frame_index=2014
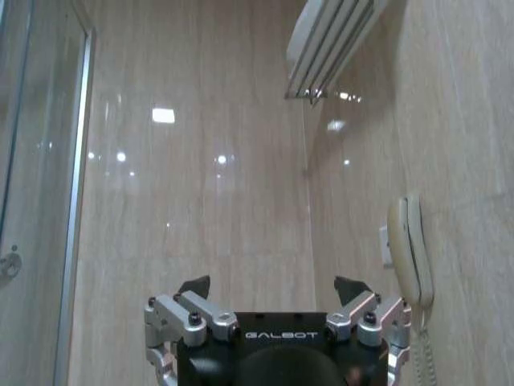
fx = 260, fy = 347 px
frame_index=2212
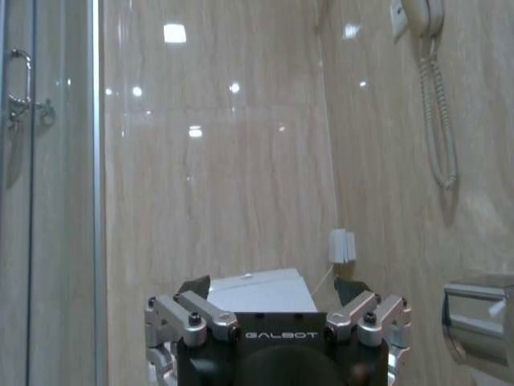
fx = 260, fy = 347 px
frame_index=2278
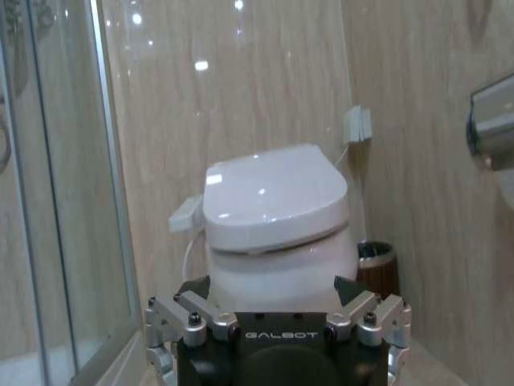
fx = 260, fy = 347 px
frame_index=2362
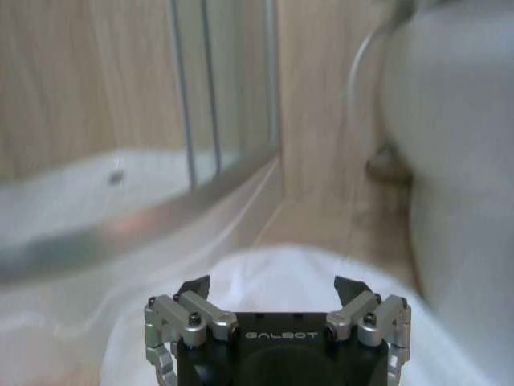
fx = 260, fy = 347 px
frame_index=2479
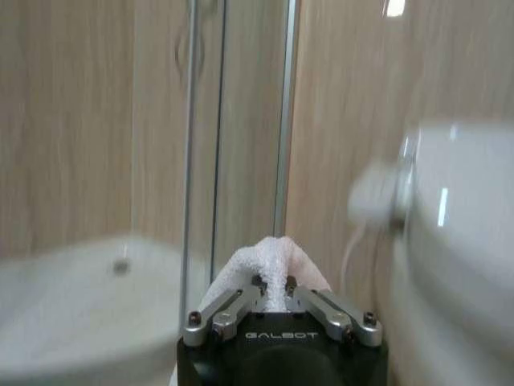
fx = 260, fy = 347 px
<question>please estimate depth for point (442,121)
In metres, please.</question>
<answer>Point (442,121) lies at roughly 0.74 metres from the camera.</answer>
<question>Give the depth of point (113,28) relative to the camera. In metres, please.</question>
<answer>From where the picture was taken, point (113,28) is about 1.21 metres away.</answer>
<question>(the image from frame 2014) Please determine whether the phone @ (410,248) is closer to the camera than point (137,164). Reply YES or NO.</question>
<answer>YES</answer>
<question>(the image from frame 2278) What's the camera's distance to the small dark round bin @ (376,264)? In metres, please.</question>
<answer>The estimated depth of the small dark round bin @ (376,264) from the camera is 0.92 metres.</answer>
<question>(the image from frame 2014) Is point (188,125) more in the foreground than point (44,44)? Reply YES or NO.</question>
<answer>NO</answer>
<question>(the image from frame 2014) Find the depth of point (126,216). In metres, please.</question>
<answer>Looking through the camera, point (126,216) is about 1.18 metres away.</answer>
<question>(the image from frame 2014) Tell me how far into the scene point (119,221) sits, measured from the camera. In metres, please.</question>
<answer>The camera is separated from point (119,221) by 1.17 metres.</answer>
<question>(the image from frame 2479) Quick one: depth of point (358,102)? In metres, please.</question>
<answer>In camera coordinates, point (358,102) has a depth of 0.84 metres.</answer>
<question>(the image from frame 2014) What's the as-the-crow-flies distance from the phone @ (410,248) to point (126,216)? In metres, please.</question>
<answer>Straight-line distance, the phone @ (410,248) to point (126,216): 1.12 metres.</answer>
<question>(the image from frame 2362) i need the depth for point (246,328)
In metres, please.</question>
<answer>Point (246,328) has a depth from the camera of 0.14 metres.</answer>
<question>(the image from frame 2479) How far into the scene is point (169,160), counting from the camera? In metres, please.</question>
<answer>Point (169,160) sits 1.20 metres from the camera.</answer>
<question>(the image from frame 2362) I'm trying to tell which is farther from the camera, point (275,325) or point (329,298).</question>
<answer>Of the two, point (275,325) and point (329,298), the farther is point (329,298).</answer>
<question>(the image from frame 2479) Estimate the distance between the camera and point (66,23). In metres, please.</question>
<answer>Judging by eye, point (66,23) is 1.04 metres from the camera.</answer>
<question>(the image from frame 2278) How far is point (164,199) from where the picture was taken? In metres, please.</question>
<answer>The camera sees point (164,199) at a depth of 1.15 metres.</answer>
